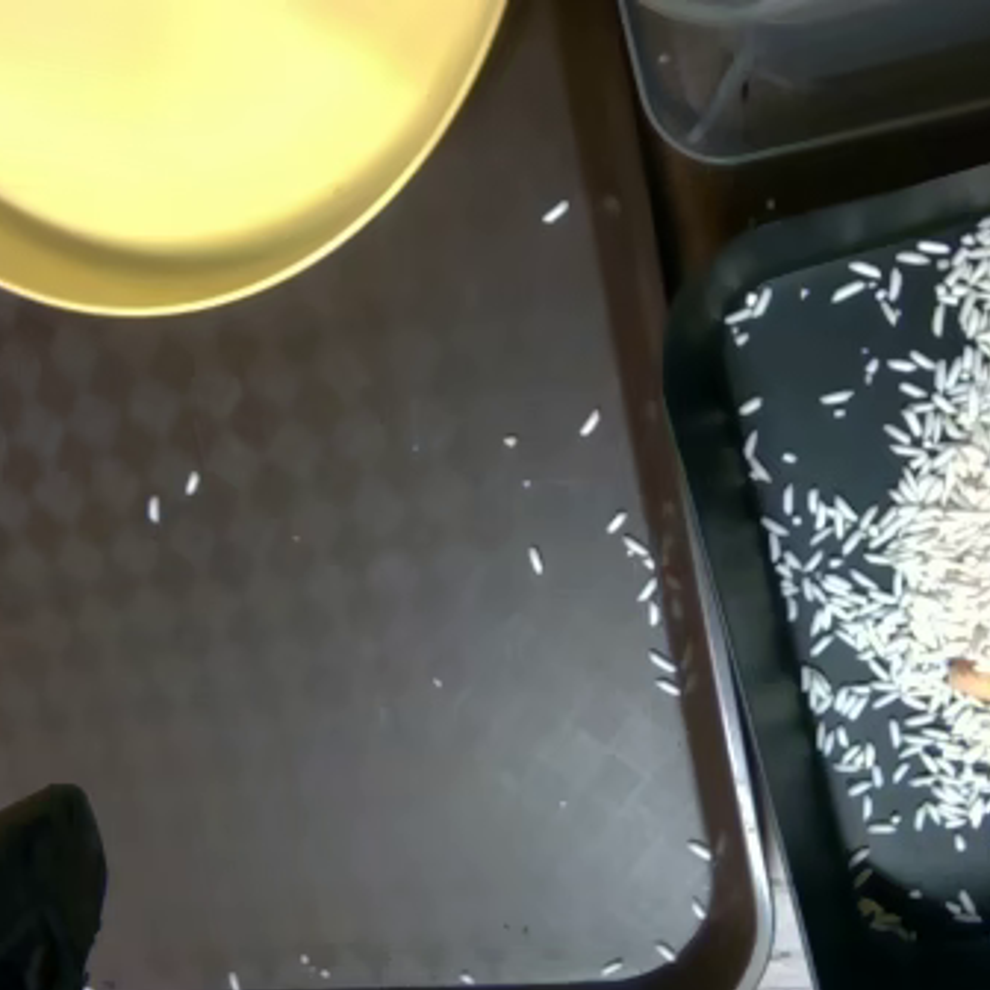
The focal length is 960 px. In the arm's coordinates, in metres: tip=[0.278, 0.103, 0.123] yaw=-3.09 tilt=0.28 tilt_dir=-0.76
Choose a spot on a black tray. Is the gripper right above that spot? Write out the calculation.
Black tray: at (906, 988)
Going straight down, the gripper lands at: (676, 552)
Error right in the image: about 0.060 m
Error up in the image: about -0.105 m
Image right, in the arm's axes = (cos(yaw), sin(yaw)) = (cos(-3.09), sin(-3.09)) = (-0.999, -0.052)
Image up, in the arm's axes = (-sin(yaw), cos(yaw)) = (0.052, -0.999)
Move = error right * image right + error up * image up = 0.060 * (-0.999, -0.052) + (-0.105) * (0.052, -0.999) = (-0.065, 0.102) m
New position = tip + move = (0.278, 0.103) + (-0.065, 0.102) = (0.213, 0.205) m
Length of the move = sqrt((-0.065)^2 + 0.102^2) = 0.121 m
Lined up (within 0.02 m)? 0.121 >= 0.02, so no
